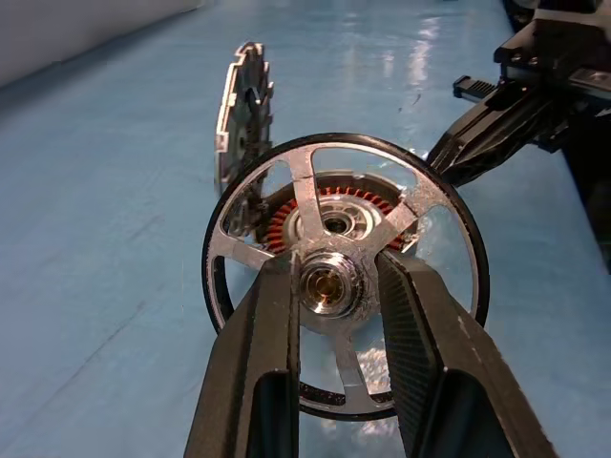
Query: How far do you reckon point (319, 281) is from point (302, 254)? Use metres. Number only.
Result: 0.009
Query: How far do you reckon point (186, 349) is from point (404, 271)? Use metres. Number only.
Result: 0.148
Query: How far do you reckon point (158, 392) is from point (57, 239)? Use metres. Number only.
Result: 0.156
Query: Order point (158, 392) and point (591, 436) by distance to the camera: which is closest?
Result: point (591, 436)
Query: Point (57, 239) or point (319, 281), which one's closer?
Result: point (319, 281)
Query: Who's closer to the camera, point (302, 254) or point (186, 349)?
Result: point (302, 254)
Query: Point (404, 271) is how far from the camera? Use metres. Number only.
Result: 0.082
